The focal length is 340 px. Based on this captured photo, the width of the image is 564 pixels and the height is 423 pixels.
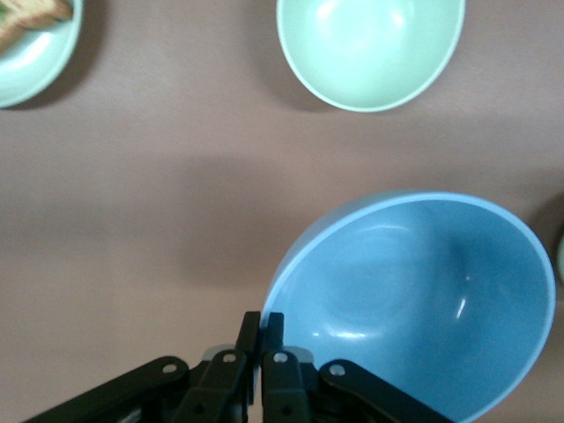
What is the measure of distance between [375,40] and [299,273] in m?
0.217

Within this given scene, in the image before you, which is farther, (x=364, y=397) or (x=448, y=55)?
(x=448, y=55)

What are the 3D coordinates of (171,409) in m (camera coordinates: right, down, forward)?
(-0.036, 0.062, 0.108)

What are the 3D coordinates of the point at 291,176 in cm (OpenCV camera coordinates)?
(0.6, -3.8, 33.4)

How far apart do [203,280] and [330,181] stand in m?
0.170

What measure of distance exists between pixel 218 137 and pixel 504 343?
0.267m

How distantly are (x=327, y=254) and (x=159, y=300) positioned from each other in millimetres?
254

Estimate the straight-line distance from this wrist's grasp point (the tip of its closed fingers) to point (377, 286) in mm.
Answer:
76

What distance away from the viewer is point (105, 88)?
0.304m

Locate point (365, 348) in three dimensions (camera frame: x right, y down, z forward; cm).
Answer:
(4.8, 7.9, 20.2)

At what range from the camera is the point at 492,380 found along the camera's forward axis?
0.552 ft

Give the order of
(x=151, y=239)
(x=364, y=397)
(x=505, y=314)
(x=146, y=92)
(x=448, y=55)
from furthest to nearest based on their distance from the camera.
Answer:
(x=151, y=239) > (x=146, y=92) > (x=448, y=55) > (x=505, y=314) > (x=364, y=397)

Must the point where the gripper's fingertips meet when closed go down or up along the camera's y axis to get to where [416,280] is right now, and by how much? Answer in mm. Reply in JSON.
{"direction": "up", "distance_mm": 25}

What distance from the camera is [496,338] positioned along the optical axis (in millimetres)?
173

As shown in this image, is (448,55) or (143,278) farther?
(143,278)

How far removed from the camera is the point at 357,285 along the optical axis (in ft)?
0.650

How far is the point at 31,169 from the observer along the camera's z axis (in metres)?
0.324

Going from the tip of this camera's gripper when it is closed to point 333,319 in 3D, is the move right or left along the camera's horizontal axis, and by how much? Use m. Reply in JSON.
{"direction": "right", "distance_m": 0.039}

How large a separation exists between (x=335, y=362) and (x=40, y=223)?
0.350 meters

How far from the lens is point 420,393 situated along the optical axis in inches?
7.27

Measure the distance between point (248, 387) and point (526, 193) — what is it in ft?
1.154

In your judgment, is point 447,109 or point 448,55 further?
point 447,109

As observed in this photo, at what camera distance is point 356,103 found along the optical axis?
27.1cm

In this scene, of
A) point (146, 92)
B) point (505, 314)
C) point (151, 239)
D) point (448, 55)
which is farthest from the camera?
point (151, 239)

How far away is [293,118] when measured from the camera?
31.7 cm

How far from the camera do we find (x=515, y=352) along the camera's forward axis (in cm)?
16.3

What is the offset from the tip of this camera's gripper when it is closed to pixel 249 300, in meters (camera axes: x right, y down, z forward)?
(-0.028, 0.032, 0.210)
